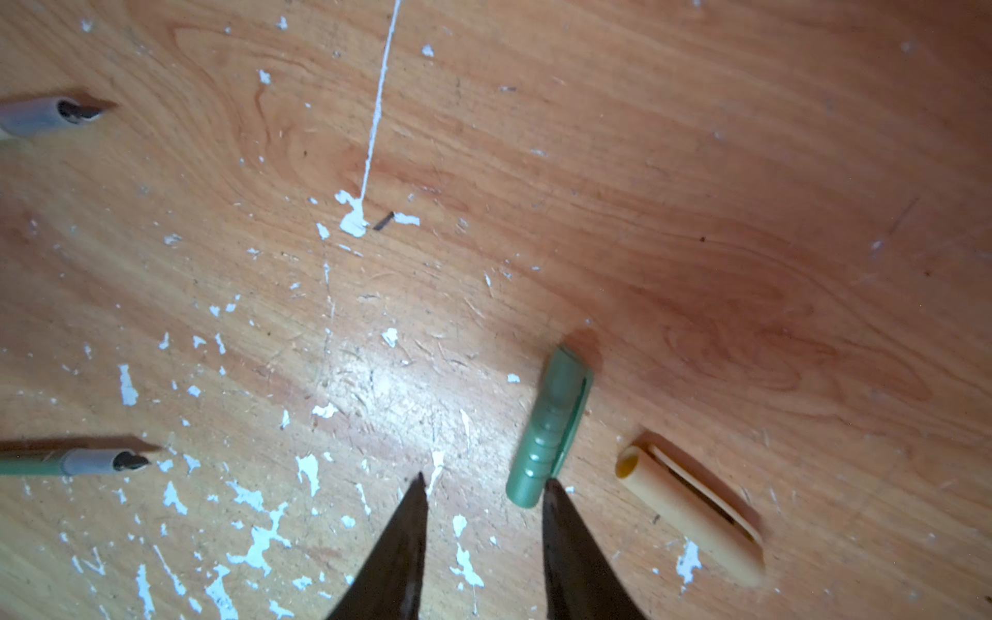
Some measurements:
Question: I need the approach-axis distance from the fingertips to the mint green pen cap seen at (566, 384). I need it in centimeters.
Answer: That'd be 3.4 cm.

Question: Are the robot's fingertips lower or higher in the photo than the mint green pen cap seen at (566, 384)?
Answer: In the photo, the robot's fingertips appear lower than the mint green pen cap seen at (566, 384).

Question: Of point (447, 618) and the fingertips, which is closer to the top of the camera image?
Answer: The fingertips are closer to the top edge than point (447, 618).

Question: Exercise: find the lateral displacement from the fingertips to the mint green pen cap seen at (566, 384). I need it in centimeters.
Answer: 2.7 cm to the right, roughly.

